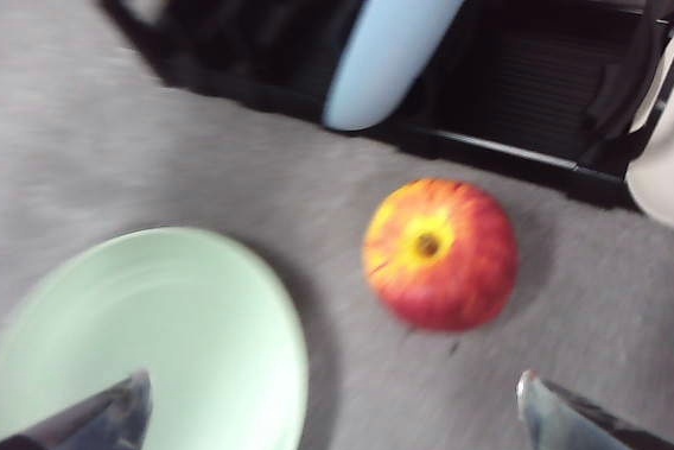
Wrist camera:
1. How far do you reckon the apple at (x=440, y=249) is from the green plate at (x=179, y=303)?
Approx. 0.176 m
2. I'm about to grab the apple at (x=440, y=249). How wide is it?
Approx. 0.067 m
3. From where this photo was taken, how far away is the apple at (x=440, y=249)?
Approx. 0.232 m
